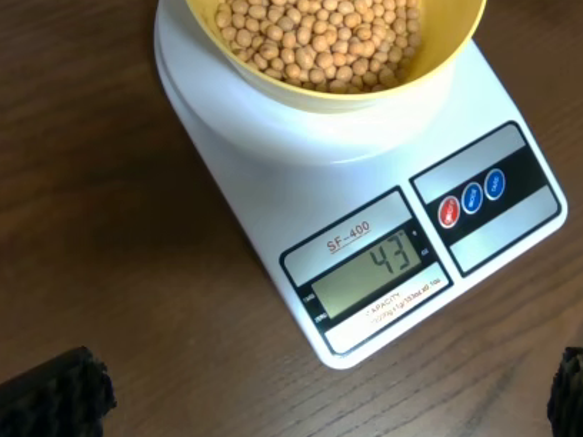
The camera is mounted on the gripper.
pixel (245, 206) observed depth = 21.4 centimeters.
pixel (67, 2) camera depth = 25.4 centimeters.
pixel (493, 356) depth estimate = 23.0 centimeters.
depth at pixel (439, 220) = 22.1 centimeters.
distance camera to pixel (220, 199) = 23.8 centimeters.
